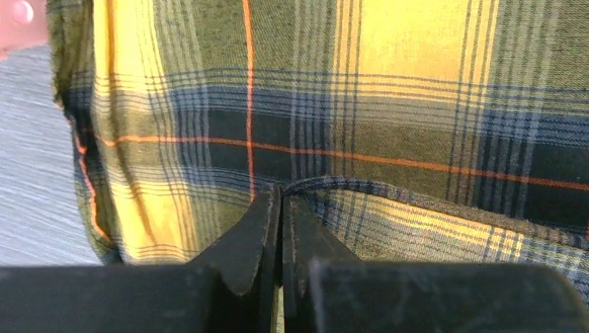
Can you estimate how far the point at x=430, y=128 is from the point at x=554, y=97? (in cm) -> approximately 4.2 cm
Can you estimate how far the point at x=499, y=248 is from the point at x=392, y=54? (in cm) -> approximately 7.8 cm
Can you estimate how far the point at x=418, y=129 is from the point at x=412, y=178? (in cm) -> approximately 2.0 cm
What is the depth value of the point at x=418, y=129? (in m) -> approximately 0.168 m
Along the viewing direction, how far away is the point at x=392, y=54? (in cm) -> approximately 16.0 cm
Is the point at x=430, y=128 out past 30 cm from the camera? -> no
